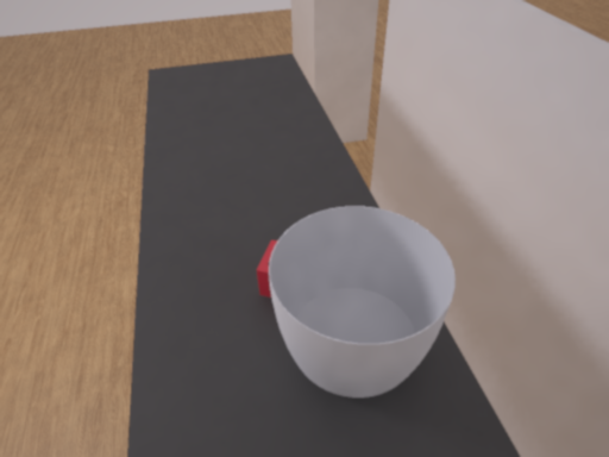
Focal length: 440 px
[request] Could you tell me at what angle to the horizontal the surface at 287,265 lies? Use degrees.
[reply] 85 degrees
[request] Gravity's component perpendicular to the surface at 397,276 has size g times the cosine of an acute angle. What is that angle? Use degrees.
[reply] 79 degrees
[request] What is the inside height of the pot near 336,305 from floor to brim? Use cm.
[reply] 16.8 cm
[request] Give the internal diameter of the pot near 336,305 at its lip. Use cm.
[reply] 24.3 cm
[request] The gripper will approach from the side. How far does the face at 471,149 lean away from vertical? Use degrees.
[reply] 0 degrees
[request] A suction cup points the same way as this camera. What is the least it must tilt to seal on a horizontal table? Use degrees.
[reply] 47 degrees
